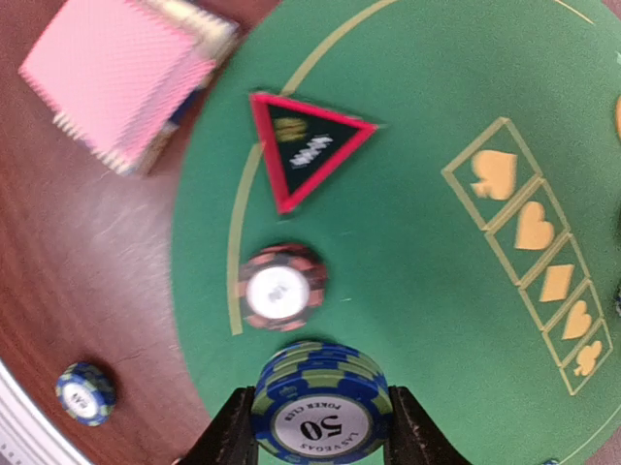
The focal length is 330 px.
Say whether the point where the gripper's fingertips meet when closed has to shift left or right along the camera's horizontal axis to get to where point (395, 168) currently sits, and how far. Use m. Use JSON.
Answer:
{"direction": "right", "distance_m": 0.039}

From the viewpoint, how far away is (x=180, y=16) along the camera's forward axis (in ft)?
0.43

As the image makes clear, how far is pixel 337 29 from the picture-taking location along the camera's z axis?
0.507ft

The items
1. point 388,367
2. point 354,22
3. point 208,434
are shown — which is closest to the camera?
point 208,434

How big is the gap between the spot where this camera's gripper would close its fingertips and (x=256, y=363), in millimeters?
89

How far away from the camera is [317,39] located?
15.5 centimetres

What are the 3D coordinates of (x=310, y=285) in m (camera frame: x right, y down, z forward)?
(-0.003, 0.026, 0.154)

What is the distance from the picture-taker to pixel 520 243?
173 millimetres

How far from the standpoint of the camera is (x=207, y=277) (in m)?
0.17

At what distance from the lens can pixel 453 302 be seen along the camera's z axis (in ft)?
0.57

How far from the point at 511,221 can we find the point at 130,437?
292mm

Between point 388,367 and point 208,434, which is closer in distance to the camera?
point 208,434

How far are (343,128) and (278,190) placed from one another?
1.67 inches

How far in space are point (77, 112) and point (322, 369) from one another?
0.15 m

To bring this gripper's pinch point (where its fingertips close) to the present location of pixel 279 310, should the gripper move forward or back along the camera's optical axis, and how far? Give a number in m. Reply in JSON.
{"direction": "forward", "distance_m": 0.062}

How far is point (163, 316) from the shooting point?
16.9cm

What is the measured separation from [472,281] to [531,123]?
10.5cm

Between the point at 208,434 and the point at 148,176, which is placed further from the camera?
the point at 148,176

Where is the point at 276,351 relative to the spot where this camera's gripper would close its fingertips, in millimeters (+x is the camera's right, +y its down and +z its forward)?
(-23, 12, 80)

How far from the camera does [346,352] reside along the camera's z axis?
0.282 feet

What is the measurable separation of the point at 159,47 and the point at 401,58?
0.401ft

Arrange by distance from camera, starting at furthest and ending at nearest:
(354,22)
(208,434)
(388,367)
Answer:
(388,367)
(354,22)
(208,434)

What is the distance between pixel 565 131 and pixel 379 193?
14.0 centimetres

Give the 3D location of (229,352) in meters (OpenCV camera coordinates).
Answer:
(-0.048, 0.068, 0.171)

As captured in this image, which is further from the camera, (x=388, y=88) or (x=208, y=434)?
(x=388, y=88)

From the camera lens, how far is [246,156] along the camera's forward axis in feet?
0.52

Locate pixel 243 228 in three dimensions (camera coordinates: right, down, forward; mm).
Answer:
(-36, -1, 164)
